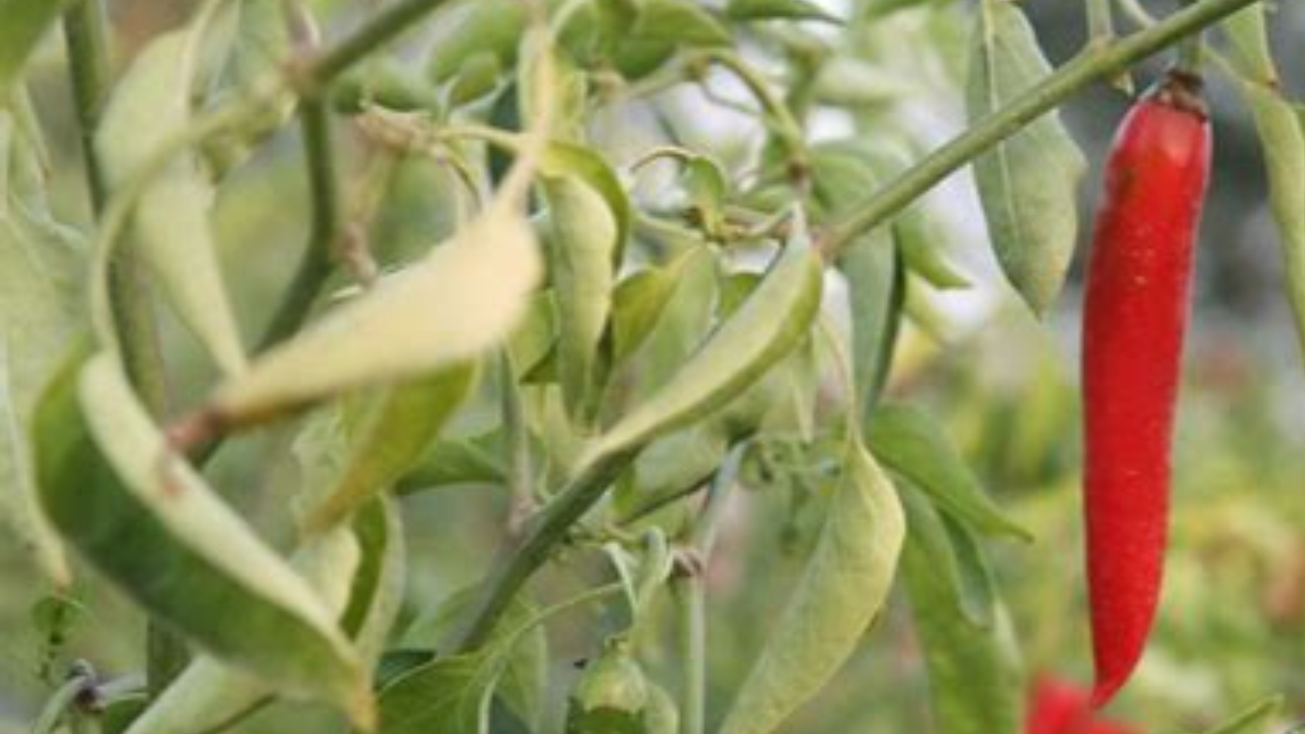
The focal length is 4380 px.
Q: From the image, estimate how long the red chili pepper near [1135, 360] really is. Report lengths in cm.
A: Around 9.8 cm, longest side.
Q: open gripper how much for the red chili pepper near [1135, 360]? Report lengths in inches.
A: About 0.5 in, judging by the image.
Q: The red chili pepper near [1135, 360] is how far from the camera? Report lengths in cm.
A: About 67.8 cm.
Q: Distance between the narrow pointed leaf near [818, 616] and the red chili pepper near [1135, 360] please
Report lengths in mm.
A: 74 mm or so.
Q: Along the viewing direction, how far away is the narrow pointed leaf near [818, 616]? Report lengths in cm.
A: 63.8 cm from the camera.
